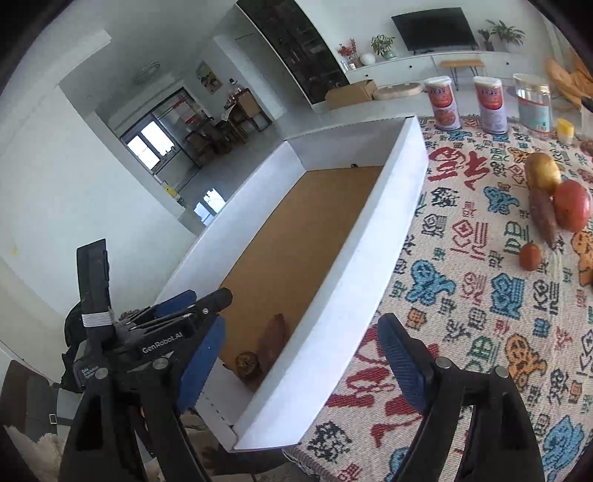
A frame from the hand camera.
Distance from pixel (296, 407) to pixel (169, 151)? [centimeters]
As the crow flies, pixel (169, 151) to pixel (296, 407) is 550 centimeters.
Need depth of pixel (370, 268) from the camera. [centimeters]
In this image, the depth of pixel (370, 268) is roughly 22 centimeters.
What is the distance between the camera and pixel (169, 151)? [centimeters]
The range from the camera to pixel (169, 151) is 413 centimeters.
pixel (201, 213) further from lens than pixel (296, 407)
yes
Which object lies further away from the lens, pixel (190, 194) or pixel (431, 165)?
Looking at pixel (190, 194) and pixel (431, 165), the one further back is pixel (190, 194).
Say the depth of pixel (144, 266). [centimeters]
Pixel (144, 266) lies at roughly 166 centimeters from the camera.
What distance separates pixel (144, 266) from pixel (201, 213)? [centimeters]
The distance separating pixel (144, 266) and pixel (201, 213) is roughly 113 centimeters.
